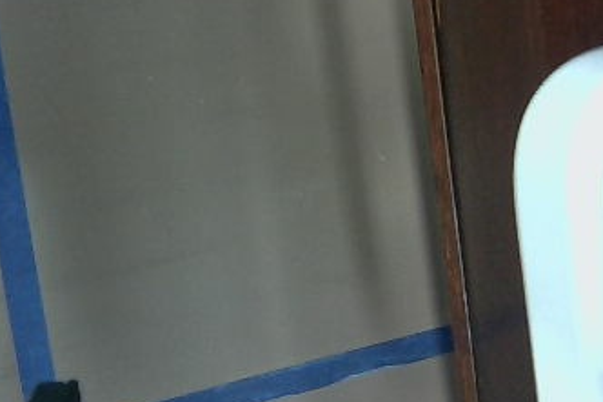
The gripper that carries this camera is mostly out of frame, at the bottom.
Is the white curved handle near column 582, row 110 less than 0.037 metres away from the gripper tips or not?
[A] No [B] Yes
A
